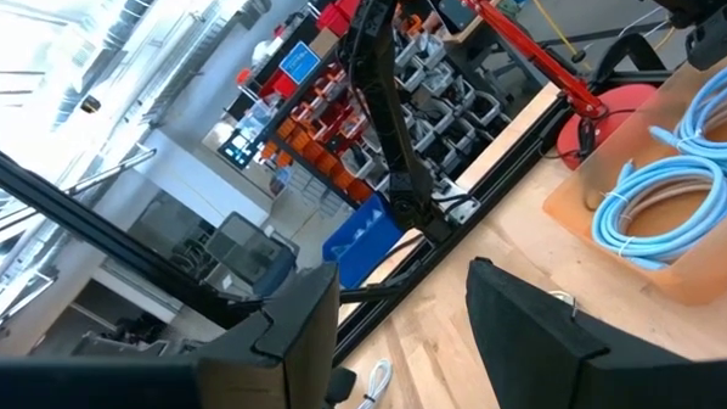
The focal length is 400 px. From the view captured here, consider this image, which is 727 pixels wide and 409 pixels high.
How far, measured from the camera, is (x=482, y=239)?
660 millimetres

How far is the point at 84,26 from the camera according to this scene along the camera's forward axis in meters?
3.703

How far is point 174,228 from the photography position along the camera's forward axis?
5.200 m

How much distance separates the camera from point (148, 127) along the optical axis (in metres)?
5.099

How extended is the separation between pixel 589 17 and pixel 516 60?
66.0cm

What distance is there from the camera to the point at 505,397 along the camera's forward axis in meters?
0.083

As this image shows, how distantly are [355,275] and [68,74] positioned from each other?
3.511 meters

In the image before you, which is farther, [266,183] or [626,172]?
[266,183]

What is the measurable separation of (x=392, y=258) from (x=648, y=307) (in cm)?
51.9

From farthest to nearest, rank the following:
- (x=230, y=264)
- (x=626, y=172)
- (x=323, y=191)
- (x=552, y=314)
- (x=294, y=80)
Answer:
(x=230, y=264), (x=323, y=191), (x=294, y=80), (x=626, y=172), (x=552, y=314)

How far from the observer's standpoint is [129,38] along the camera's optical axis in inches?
159.98

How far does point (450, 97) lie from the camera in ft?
7.693

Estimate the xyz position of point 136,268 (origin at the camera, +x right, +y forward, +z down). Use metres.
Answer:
(-0.366, 0.632, 0.103)

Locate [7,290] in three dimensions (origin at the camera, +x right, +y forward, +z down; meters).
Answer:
(-4.124, 4.521, 0.993)

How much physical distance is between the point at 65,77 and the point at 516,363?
15.993ft

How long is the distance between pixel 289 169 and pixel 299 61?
972 mm

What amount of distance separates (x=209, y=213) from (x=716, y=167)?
18.060ft

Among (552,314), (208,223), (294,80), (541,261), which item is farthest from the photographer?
(208,223)

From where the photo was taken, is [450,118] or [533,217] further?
[450,118]

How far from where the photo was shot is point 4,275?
4508 mm

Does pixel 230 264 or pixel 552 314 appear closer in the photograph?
pixel 552 314

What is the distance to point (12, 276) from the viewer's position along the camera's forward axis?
14.972ft

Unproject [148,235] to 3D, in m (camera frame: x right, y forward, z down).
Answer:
(-2.809, 5.130, 0.406)
